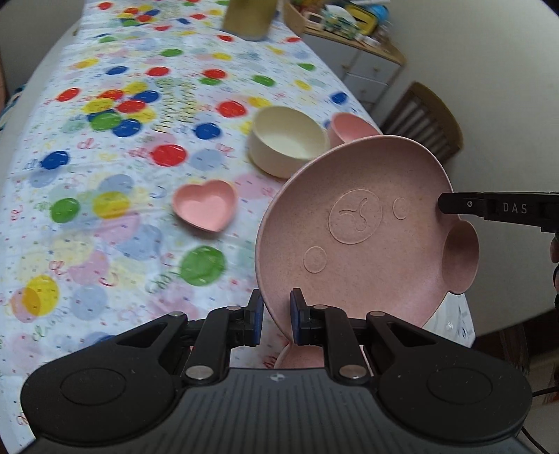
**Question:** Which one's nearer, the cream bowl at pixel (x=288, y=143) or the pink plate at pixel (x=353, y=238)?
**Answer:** Looks like the pink plate.

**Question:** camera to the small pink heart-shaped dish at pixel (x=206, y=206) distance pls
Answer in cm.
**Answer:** It's about 30.7 centimeters away.

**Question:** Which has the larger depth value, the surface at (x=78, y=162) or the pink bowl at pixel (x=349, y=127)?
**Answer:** Probably the pink bowl at pixel (x=349, y=127).

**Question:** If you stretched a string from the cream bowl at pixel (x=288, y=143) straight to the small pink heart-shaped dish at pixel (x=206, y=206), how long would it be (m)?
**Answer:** Around 0.175 meters.

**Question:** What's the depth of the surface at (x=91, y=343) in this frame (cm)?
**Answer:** Maybe 19.6 centimeters.

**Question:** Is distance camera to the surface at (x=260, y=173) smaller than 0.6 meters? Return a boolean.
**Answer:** true

